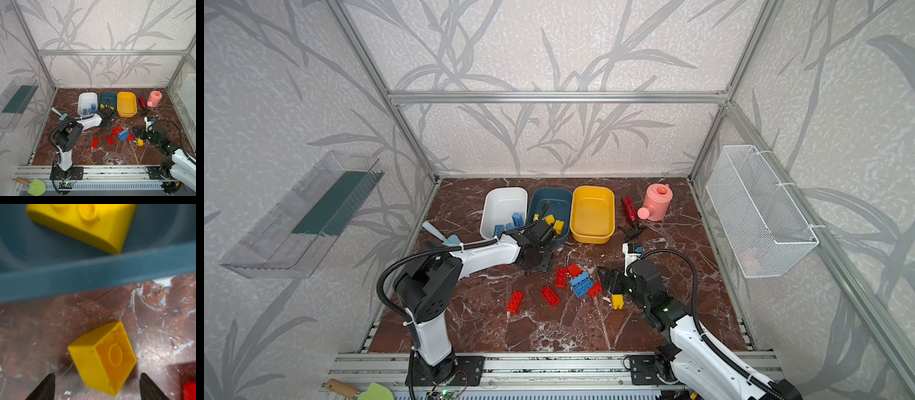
Query: How far must I translate sideways so my jaws align with the yellow lego at pixel (102,357), in mm?
Result: right: 4
Query: Camera frame question: should the TCP go up or down to point at the yellow lego at pixel (102,357)?
Result: up
